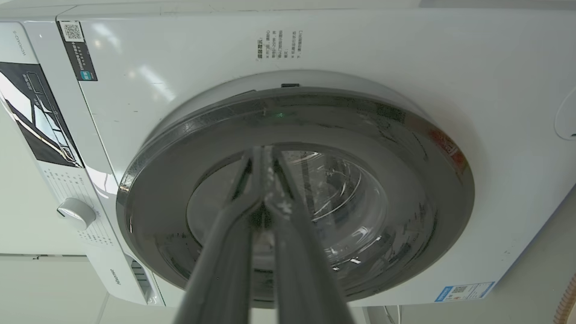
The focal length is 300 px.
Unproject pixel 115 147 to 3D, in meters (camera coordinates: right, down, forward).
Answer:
(-0.222, -0.018, 0.361)

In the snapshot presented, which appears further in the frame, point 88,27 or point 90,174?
point 90,174

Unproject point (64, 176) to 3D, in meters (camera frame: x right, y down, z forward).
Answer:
(-0.327, 0.023, 0.401)

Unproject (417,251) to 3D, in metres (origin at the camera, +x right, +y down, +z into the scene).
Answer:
(0.199, 0.138, 0.489)

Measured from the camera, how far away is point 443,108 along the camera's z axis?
0.375 m

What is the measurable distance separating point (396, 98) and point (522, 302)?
564 millimetres

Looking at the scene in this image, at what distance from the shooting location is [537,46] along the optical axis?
342mm

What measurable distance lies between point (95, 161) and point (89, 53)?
0.163 m

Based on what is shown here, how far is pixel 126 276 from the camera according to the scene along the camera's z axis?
0.532m

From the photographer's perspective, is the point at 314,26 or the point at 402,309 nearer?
the point at 314,26

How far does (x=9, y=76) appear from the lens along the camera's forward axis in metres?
0.308

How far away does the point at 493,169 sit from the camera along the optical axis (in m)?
0.452

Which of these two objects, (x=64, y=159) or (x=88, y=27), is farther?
(x=64, y=159)

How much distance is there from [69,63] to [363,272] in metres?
0.535

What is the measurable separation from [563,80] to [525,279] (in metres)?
0.428

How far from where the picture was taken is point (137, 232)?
394 millimetres

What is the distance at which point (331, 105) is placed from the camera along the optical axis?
0.302 m

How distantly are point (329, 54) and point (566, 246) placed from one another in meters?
0.542

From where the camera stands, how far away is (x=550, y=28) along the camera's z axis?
331 mm

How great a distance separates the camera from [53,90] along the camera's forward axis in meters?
0.315

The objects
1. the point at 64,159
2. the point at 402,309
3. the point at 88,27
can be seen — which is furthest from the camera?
the point at 402,309

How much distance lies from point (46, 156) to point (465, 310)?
96.4 cm

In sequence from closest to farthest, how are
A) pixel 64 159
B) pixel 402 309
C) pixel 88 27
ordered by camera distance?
1. pixel 88 27
2. pixel 64 159
3. pixel 402 309
